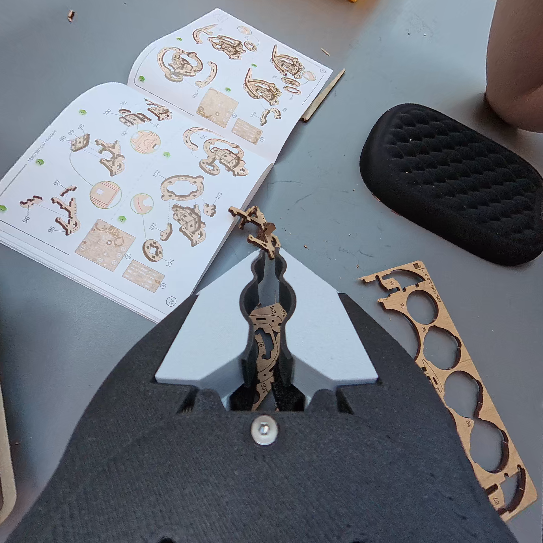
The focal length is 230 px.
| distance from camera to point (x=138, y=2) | 22.6 cm |
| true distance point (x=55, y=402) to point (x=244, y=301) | 12.5 cm |
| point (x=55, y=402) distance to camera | 12.3 cm |
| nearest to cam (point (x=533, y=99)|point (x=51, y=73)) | Point (x=51, y=73) |
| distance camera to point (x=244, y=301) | 9.3 cm |
